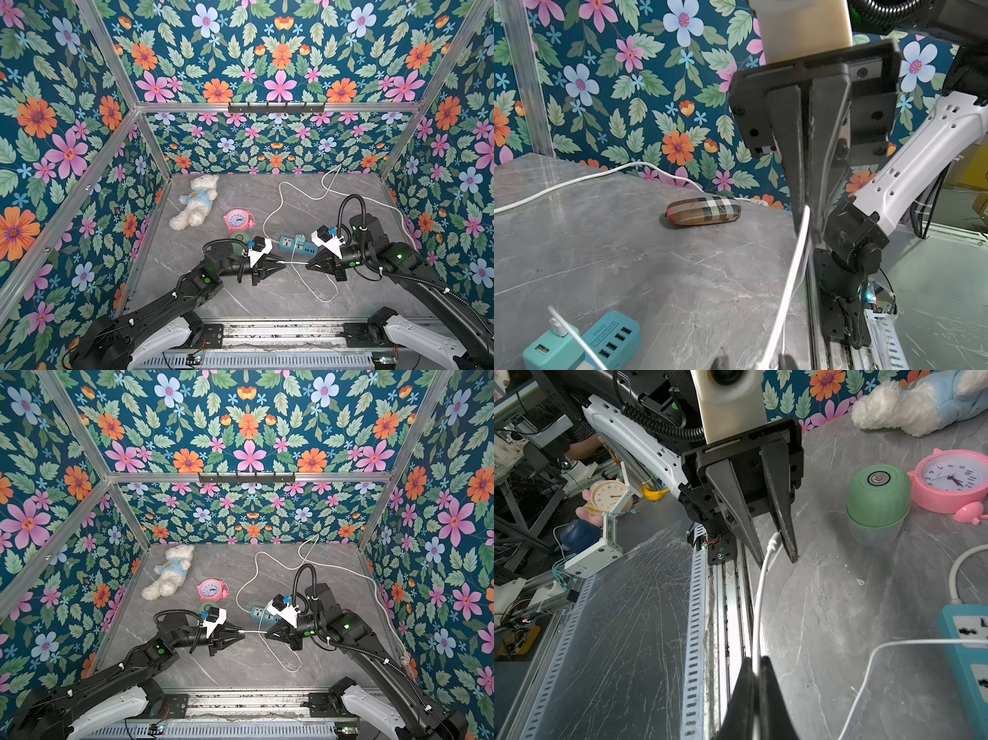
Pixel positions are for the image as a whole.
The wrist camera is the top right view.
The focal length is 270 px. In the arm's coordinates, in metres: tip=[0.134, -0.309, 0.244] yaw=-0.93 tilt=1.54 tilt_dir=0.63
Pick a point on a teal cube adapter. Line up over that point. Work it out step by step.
Teal cube adapter: at (548, 357)
Where the gripper would land: (758, 368)
Offset right in the image ≈ -0.165 m
Offset up in the image ≈ 0.097 m
Image right, in the arm's axes = (cos(yaw), sin(yaw)) = (cos(-0.93), sin(-0.93)) = (0.598, -0.802)
Image up, in the arm's axes = (-sin(yaw), cos(yaw)) = (0.802, 0.598)
Move = offset right × image right + offset up × image up = -0.165 × (0.598, -0.802) + 0.097 × (0.802, 0.598) = (-0.021, 0.190) m
New position = tip + move = (0.134, -0.309) + (-0.021, 0.190) = (0.113, -0.119) m
Distance to move = √((-0.021)² + 0.190²) = 0.191 m
Already lined up (within 0.02 m)? 0.191 ≥ 0.02, so no
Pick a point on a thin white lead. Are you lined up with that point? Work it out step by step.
Thin white lead: at (602, 367)
Where the gripper would land: (758, 368)
Offset right in the image ≈ -0.134 m
Offset up in the image ≈ 0.117 m
Image right, in the arm's axes = (cos(yaw), sin(yaw)) = (cos(-0.93), sin(-0.93)) = (0.598, -0.802)
Image up, in the arm's axes = (-sin(yaw), cos(yaw)) = (0.802, 0.598)
Move = offset right × image right + offset up × image up = -0.134 × (0.598, -0.802) + 0.117 × (0.802, 0.598) = (0.014, 0.177) m
New position = tip + move = (0.134, -0.309) + (0.014, 0.177) = (0.148, -0.132) m
Distance to move = √(0.014² + 0.177²) = 0.178 m
Lined up (within 0.02 m)? 0.178 ≥ 0.02, so no
